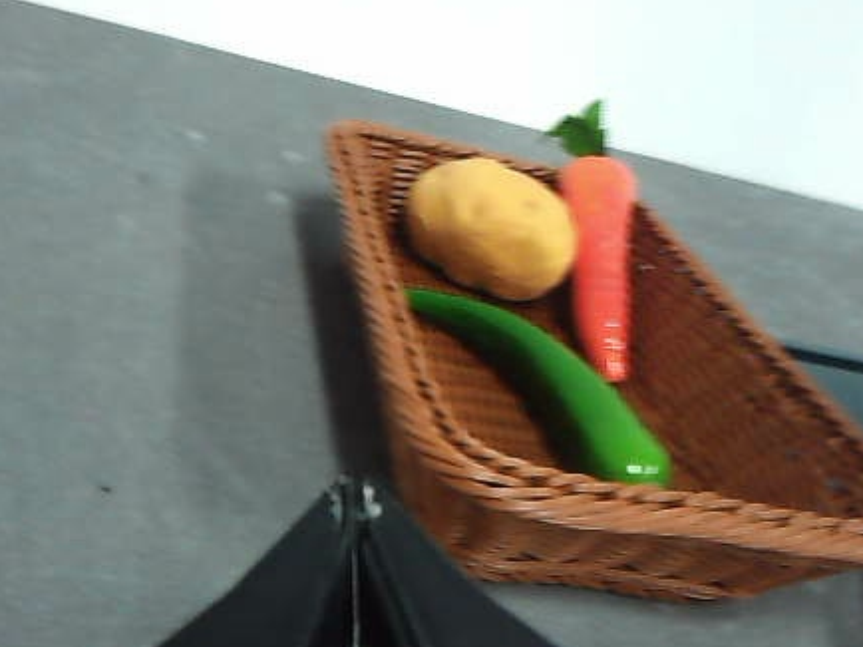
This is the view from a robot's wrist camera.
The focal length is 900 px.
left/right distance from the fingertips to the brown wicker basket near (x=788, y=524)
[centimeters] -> Right by 13.5 centimeters
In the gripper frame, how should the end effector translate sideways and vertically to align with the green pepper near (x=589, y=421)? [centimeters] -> Right by 8.9 centimeters, down by 8.2 centimeters
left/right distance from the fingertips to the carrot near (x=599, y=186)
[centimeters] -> Right by 13.0 centimeters
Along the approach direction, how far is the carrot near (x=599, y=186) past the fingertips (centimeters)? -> 36.1 centimeters
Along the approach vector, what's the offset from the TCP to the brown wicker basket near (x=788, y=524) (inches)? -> 5.1 inches
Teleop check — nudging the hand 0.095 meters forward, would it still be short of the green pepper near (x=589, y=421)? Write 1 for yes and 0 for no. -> 1
